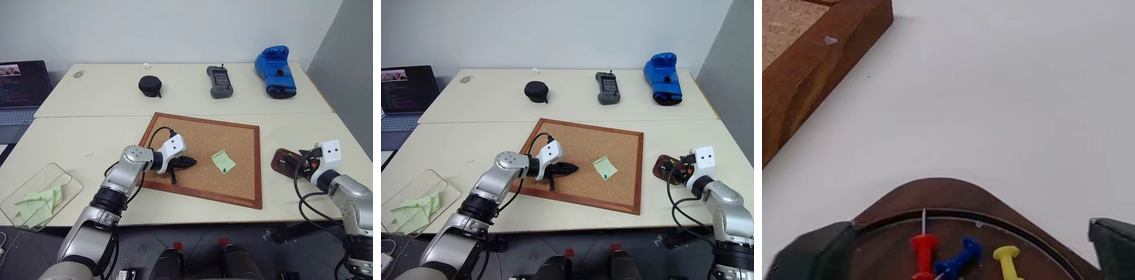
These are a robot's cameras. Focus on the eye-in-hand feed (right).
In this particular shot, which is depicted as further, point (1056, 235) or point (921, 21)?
point (921, 21)

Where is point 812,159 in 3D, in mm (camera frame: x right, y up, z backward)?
(-48, -7, -166)

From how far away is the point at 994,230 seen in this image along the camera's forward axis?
136 millimetres

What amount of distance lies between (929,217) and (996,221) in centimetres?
1.9

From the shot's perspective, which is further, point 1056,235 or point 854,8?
point 854,8

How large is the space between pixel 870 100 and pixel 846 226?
91 mm

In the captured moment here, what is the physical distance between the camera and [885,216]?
137 mm

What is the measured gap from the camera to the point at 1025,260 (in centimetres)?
12.9

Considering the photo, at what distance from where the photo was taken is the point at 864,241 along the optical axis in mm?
132

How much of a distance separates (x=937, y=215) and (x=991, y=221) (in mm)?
16

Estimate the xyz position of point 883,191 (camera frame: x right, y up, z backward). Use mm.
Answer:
(-22, -17, -156)

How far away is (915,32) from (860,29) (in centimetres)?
2.9

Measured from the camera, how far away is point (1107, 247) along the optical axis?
0.330 ft

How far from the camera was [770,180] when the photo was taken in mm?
159

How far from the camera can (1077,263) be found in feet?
0.42

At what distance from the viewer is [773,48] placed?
19.4 cm

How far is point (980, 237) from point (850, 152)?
6.1cm

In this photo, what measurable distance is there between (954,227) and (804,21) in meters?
0.12

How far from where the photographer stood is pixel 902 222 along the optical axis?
0.448 ft

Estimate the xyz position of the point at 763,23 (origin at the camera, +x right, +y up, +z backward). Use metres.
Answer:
(-0.080, 0.050, -0.207)
